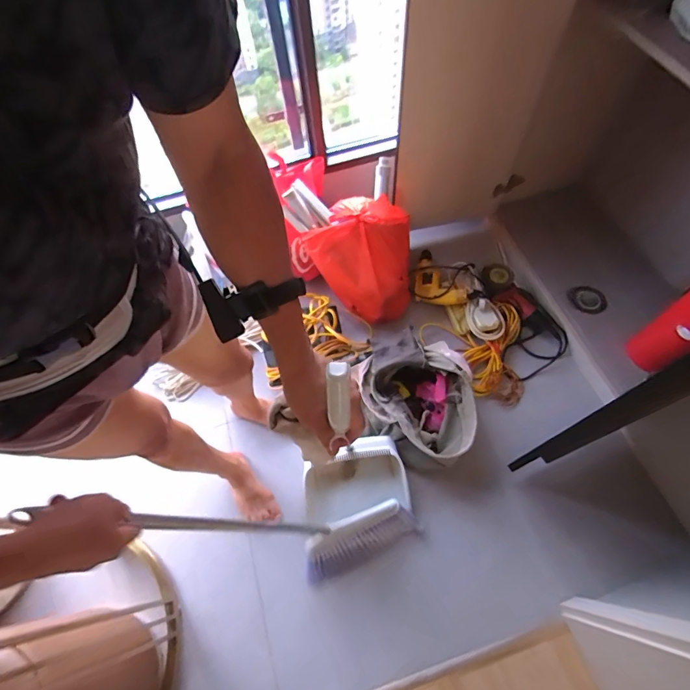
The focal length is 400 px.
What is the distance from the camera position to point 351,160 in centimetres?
122.3

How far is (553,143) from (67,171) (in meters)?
1.181

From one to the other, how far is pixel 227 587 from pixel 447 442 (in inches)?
26.30

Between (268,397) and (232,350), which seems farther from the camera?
(268,397)

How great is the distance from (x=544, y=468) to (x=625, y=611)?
0.383m

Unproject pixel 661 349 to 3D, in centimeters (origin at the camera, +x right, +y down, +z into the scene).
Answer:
(83.9, 1.3, 106.5)

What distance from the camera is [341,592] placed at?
98.1 centimetres

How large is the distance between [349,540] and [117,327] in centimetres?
81.6

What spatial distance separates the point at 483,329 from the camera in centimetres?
121.7

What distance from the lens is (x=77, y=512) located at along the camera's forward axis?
0.410m

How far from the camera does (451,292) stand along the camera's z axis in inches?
50.25

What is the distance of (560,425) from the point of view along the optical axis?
1.152 m

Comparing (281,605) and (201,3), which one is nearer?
(201,3)

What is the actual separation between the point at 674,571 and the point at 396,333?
0.865 m

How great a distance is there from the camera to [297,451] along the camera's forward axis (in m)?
1.234

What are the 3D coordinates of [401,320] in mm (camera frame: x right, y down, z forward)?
(174, -74, 1227)

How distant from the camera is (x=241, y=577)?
1.012 metres

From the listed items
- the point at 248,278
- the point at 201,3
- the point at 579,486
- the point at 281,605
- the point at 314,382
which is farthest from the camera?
the point at 579,486

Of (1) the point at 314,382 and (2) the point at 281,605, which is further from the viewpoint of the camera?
(2) the point at 281,605

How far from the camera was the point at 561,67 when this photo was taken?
0.919m

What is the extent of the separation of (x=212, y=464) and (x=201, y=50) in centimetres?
87.8

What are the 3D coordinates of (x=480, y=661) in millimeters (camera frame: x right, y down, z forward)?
(308, 719, 914)

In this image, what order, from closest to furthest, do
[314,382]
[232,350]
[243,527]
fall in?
[314,382] < [243,527] < [232,350]
